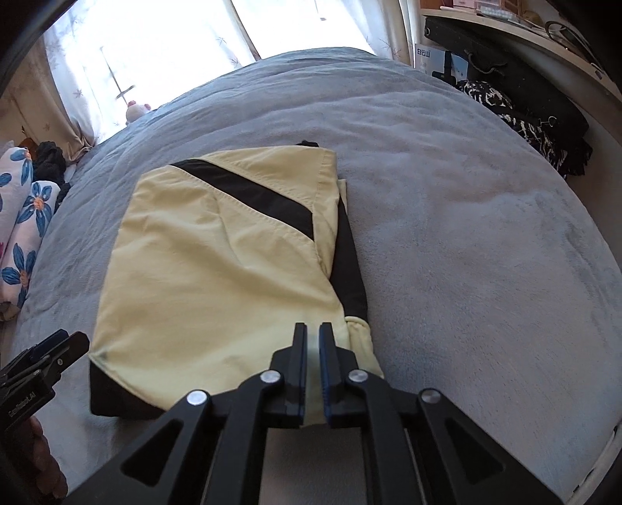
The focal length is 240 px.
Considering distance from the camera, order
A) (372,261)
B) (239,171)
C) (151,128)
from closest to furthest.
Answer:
(372,261) → (239,171) → (151,128)

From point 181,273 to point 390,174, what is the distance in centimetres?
24.4

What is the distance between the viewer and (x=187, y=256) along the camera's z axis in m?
0.176

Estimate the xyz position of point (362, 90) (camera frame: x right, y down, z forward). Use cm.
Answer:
(11.0, -38.9, 40.7)

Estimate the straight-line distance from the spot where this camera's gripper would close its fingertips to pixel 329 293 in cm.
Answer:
3.4

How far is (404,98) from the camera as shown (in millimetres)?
368

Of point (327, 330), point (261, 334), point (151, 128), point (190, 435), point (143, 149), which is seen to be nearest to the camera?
point (190, 435)

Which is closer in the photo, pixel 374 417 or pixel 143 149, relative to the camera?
pixel 374 417

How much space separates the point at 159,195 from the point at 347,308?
0.775 feet

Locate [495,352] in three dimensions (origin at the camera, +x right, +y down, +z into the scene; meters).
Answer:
(0.140, 0.065, 0.134)

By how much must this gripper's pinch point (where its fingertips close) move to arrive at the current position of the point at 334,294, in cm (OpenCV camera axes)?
(1.4, -1.9, 2.7)

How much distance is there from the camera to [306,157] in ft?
0.754

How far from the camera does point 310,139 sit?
0.322 metres

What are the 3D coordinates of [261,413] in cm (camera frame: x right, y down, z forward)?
(-1.6, 4.5, 6.3)

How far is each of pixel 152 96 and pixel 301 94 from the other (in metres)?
1.081

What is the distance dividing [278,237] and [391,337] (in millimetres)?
114

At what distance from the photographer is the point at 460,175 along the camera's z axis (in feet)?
0.776

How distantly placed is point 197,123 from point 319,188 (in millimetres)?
473

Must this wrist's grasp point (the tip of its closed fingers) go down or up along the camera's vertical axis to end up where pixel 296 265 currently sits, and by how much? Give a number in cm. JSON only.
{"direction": "up", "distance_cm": 3.8}

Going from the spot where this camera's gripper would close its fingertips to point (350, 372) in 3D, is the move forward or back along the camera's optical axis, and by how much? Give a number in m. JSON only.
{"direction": "back", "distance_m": 0.046}

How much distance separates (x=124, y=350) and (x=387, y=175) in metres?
0.317

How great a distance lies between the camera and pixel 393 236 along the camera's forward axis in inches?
8.29

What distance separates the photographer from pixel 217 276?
167 millimetres

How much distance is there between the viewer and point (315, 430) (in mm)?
135

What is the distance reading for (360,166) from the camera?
27.3cm

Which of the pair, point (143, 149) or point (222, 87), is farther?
point (222, 87)

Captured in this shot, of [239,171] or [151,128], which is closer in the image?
[239,171]
